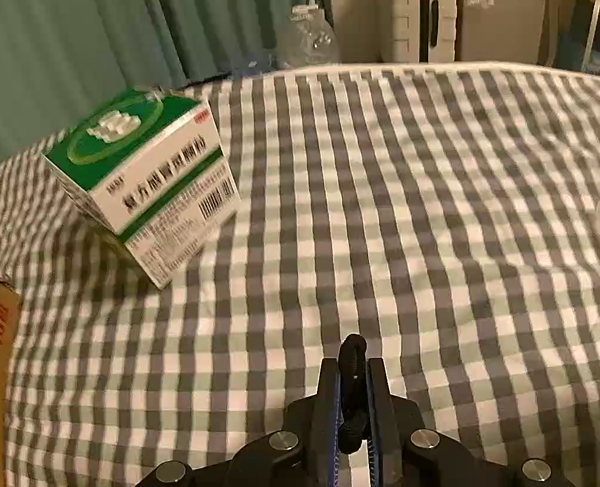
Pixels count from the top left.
Between the spot at (79, 450) and the spot at (556, 458), the lens is nearest to the spot at (556, 458).
The spot at (83, 285) appears at a camera distance of 21.3 centimeters.
Depth-wise, of the spot at (453, 199) and the spot at (337, 76), the nearer is the spot at (453, 199).
The range from the camera to the spot at (47, 411) is 16.1 centimeters.
